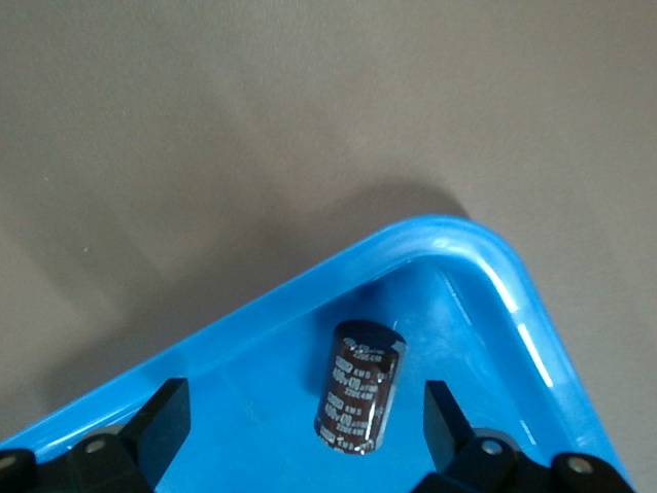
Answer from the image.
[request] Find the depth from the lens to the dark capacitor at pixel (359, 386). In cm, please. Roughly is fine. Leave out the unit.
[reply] 15
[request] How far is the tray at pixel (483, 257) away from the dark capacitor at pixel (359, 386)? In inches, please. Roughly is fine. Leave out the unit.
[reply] 3
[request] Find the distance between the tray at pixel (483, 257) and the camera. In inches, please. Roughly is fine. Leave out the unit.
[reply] 5
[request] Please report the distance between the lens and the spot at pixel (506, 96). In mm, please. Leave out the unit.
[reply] 152
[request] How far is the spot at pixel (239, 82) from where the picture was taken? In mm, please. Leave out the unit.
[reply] 154
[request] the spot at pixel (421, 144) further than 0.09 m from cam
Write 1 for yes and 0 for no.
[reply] 1
